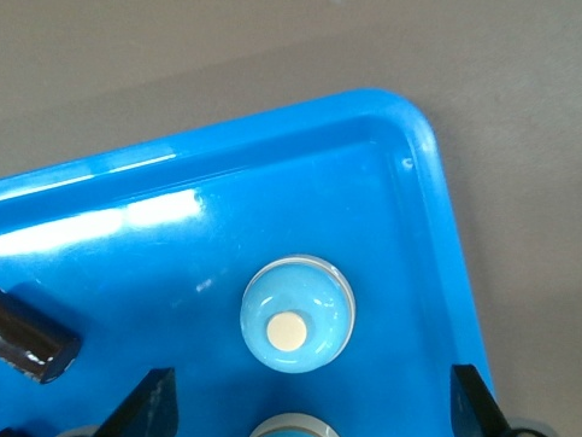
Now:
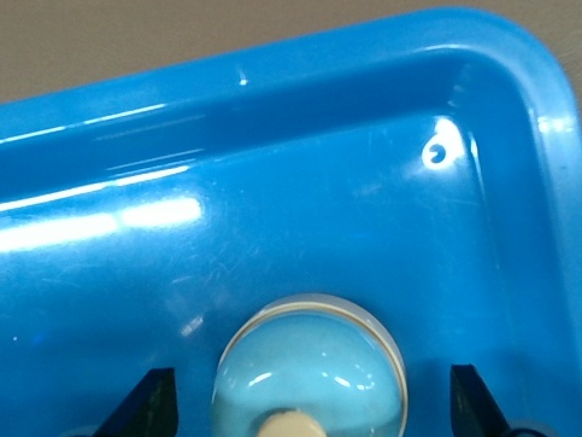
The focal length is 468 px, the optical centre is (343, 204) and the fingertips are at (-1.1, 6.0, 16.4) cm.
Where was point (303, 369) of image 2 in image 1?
[293, 292]
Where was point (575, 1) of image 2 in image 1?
[448, 72]
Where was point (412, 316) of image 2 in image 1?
[358, 267]
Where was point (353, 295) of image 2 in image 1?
[321, 254]
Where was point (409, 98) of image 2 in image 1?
[349, 138]
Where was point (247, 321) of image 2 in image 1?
[257, 272]
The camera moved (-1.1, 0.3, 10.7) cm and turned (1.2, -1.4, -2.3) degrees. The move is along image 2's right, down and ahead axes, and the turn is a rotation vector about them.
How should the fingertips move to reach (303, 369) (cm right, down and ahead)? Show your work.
In image 1: (293, 292)
Lens distortion: small
Corrected for the turn = (293, 292) rotated by (-1.2, 1.4, 2.3) degrees = (301, 300)
Parallax in y = 300 - 369 = -69 px
Pixels from centre = 300 - 204 = 96 px
Depth = (focal length * move down - pixels from centre * move ahead) / parallax = (468 * 0.3 - 96 * 10.7) / (-69) = (140.4 - 1027.2) / (-69) = -886.8 / (-69) = 12.9 cm
Right of the camera = (x - centre x) * depth / focal length = (303 - 343) * 12.9 / 468 = -1.1 cm
Down from the camera = (y - centre y) * depth / focal length = (369 - 204) * 12.9 / 468 = 4.5 cm
Offset = (right, down, depth) - fingertips = (-1.1, 4.5, 12.9) - (-1.1, 6.0, 16.4) = (0.0, -1.5, -3.5) cm
Is that point where the fingertips would close? no
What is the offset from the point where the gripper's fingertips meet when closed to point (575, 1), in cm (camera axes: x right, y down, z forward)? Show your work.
In image 1: (448, 72)
Lens distortion: small
Corrected for the turn = (448, 72) rotated by (-1.2, 1.4, 2.3) degrees = (464, 86)
Parallax in x = 464 - 575 = -111 px
Pixels from centre = 464 - 343 = 121 px
Depth = (focal length * move right - pixels from centre * move ahead) / parallax = (468 * (-1.1) - 121 * 10.7) / (-111) = (-514.8 - 1294.7) / (-111) = -1809.5 / (-111) = 16.3 cm
Right of the camera = (x - centre x) * depth / focal length = (575 - 343) * 16.3 / 468 = 8.1 cm
Down from the camera = (y - centre y) * depth / focal length = (1 - 204) * 16.3 / 468 = -7.1 cm
Offset = (right, down, depth) - fingertips = (8.1, -7.1, 16.3) - (-1.1, 6.0, 16.4) = (9.2, -13.1, -0.1) cm
Is that point where the fingertips would close? no
